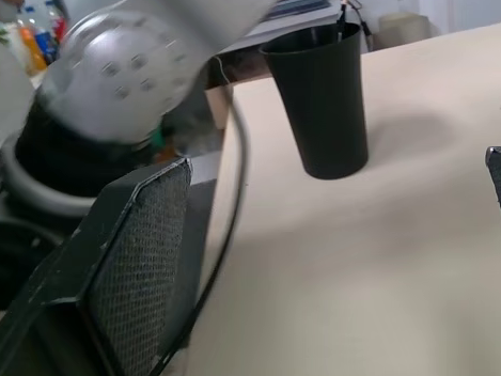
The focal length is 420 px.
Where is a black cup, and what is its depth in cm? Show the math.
Pixel: (329, 136)
Edge pixels: (307, 29), (358, 170)
Size in the image = sqrt((358 - 307)^2 + (170 - 29)^2) = 150 px
Real size ≈ 13.0 cm
Distance from the camera = focal length * real size / size in the image = 420 * 13.0 / 150 = 36.4 cm
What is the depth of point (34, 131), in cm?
19.5
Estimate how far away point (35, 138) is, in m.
0.195
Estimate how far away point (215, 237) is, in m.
0.315
